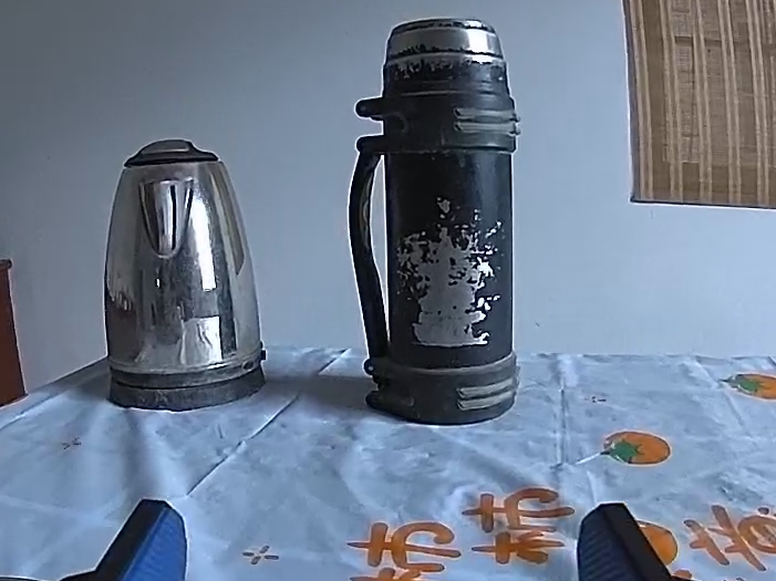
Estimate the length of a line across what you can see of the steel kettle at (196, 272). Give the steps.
True size ≈ 14.5 cm
Endpoints: (106, 278), (252, 269)
Size in pixels = √((252 − 106)² + (278 − 269)²) = 146 px
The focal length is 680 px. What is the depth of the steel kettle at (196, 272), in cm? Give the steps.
Depth = focal length × true size ÷ size in pixels = 680 × 14.5 ÷ 146 = 67.5 cm
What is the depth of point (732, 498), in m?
0.40
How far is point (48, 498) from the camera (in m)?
0.42
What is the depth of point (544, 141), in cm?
171.9
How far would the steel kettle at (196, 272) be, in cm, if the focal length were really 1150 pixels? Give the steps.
Depth = focal length × true size ÷ size in pixels = 1150 × 14.5 ÷ 146 = 114.2 cm
